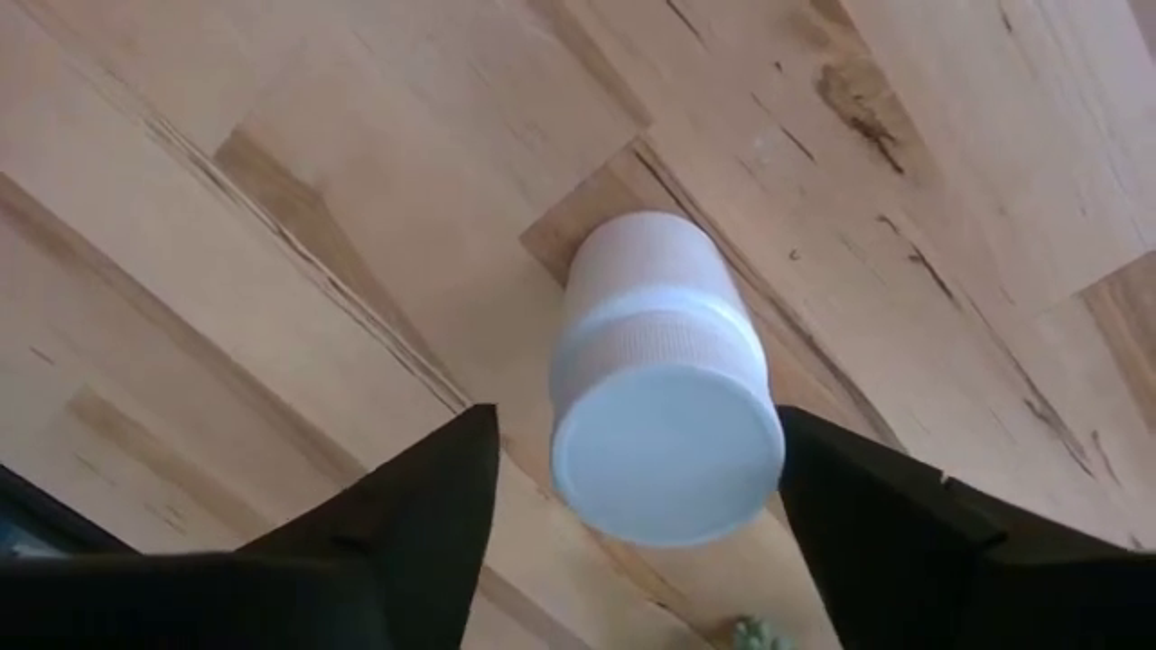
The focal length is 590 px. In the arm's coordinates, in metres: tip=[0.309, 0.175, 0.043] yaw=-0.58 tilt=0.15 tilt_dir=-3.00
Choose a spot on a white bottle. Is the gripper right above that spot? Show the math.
White bottle: pixel (660, 390)
Where the gripper would land: (643, 425)
Error right in the picture ≈ 0.002 m
Error up in the picture ≈ 0.018 m
Picture right, in the arm's axes = (cos(yaw), sin(yaw)) = (cos(-0.58), sin(-0.58)) = (0.836, -0.548)
Picture up, in the arm's axes = (-sin(yaw), cos(yaw)) = (0.548, 0.836)
Move = error right * picture right + error up * picture up = 0.002 * (0.836, -0.548) + 0.018 * (0.548, 0.836) = (0.012, 0.014) m
Goal = tip + move = (0.309, 0.175) + (0.012, 0.014) = (0.321, 0.189) m
Length of the move = sqrt(0.012^2 + 0.014^2) = 0.018 m
Lined up (within 0.02 m)? 0.018 < 0.02, so yes
